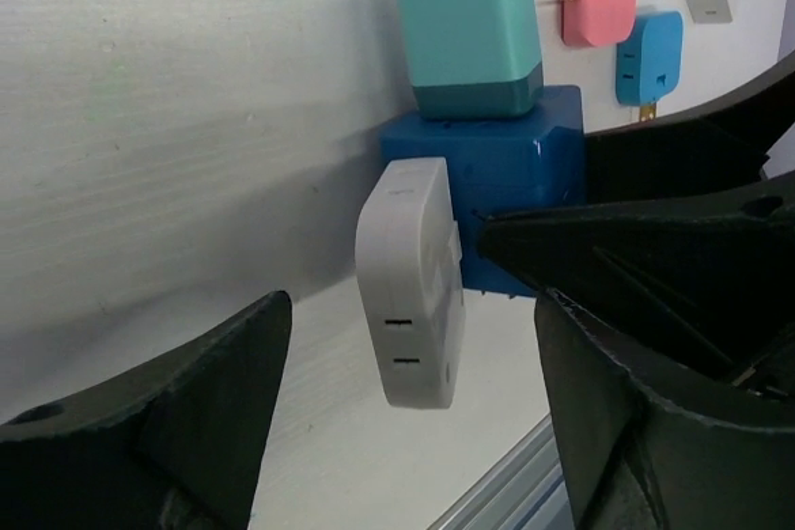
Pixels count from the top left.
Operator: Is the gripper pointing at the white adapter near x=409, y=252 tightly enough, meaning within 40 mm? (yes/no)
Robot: Yes.
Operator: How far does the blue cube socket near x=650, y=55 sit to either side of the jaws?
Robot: Right: 13.8 cm.
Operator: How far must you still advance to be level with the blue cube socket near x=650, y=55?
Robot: 20.7 cm.
